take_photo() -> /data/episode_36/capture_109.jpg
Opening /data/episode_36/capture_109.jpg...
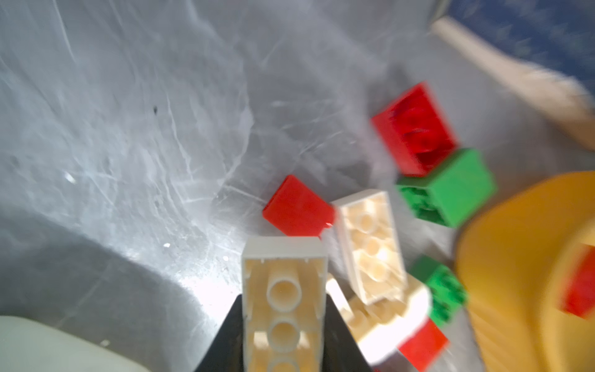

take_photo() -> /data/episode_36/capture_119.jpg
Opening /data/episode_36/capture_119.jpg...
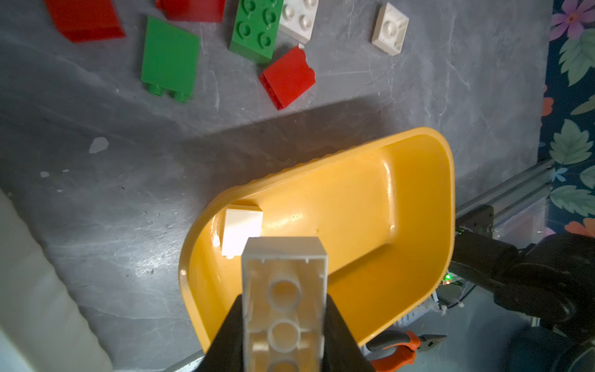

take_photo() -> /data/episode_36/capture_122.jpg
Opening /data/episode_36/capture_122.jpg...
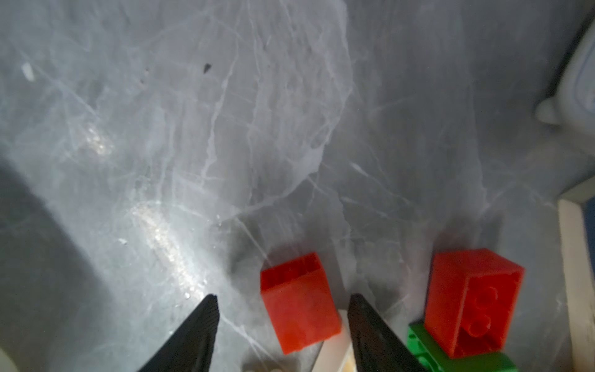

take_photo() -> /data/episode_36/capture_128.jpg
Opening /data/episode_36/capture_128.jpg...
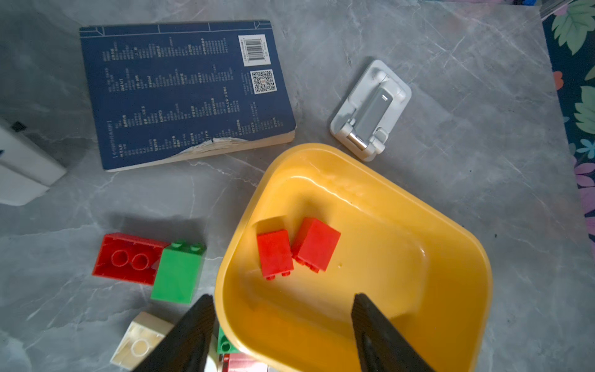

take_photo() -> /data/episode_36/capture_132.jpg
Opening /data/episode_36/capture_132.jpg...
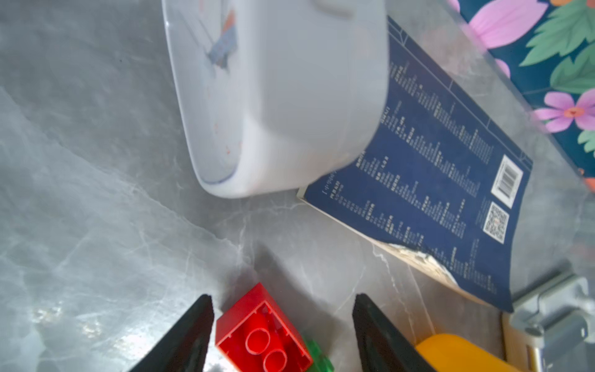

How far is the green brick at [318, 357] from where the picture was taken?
12.6 centimetres
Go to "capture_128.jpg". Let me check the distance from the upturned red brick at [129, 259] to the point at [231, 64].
19.7 centimetres
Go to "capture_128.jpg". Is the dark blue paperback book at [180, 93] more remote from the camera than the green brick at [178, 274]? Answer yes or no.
Yes
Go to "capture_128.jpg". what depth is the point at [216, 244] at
21.0 centimetres
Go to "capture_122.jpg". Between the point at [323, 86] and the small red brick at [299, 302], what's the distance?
9.3 centimetres
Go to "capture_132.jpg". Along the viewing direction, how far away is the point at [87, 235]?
10.5 centimetres
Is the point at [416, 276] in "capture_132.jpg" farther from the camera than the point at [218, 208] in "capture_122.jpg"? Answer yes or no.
Yes
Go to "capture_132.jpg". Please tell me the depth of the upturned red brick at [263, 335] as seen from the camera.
11.3 centimetres
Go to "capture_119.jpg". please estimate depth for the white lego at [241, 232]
17.6 centimetres
